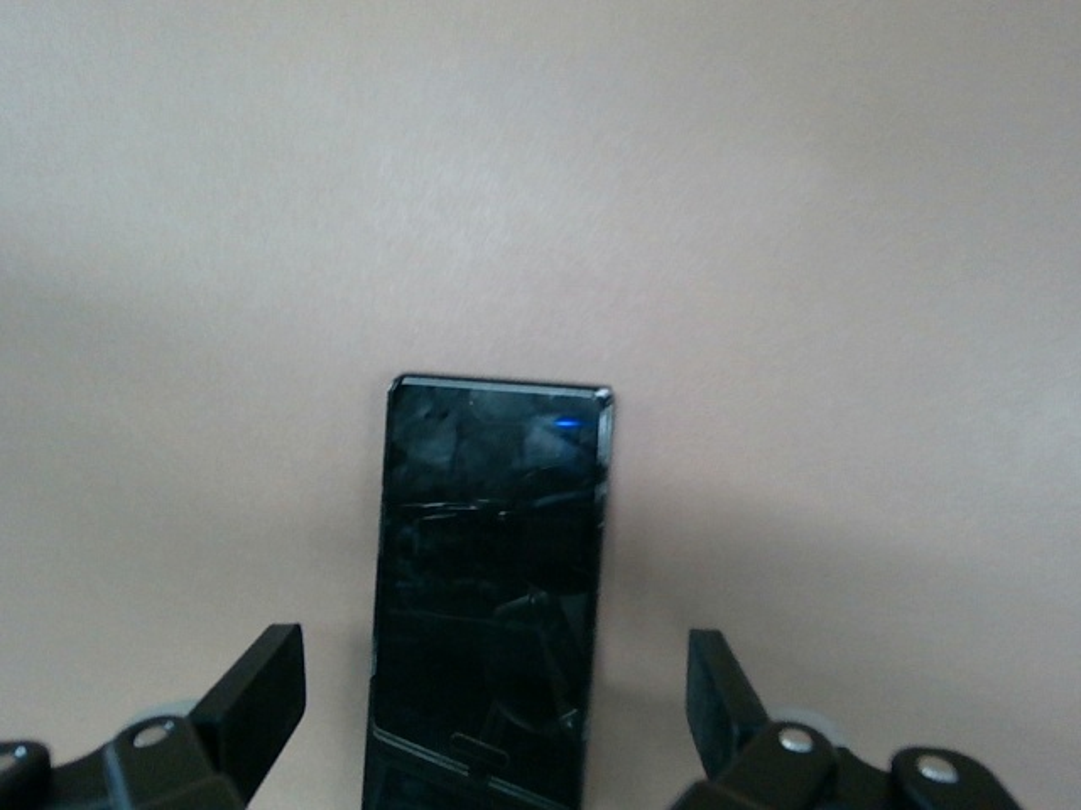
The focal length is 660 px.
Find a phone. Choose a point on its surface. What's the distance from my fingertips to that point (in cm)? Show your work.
Where the fingertips would meet: at (501, 645), depth ≈ 16.4 cm
Phone: at (494, 463), depth ≈ 20.2 cm
Forward = object depth - fingertip depth = 20.2 - 16.4 = 3.8 cm
Right of the fingertips ≈ -0.5 cm
Down from the fingertips ≈ -4.3 cm
Straight-line distance = √(forward² + right² + down²) = √(3.8² + (-0.5)² + (-4.3)²) = 5.8 cm
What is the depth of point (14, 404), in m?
0.218
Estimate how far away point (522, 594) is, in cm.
20.3
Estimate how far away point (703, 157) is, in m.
0.207
